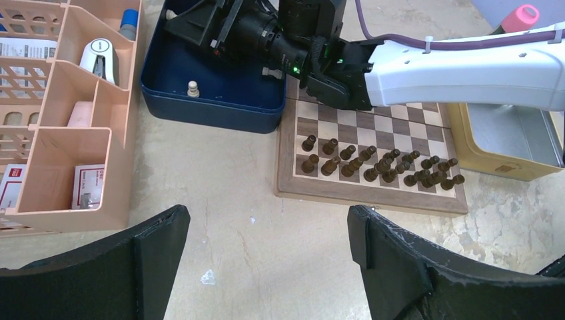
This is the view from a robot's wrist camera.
[INFO] fingertip-nearest of the board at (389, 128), the desk organizer at (46, 145): desk organizer
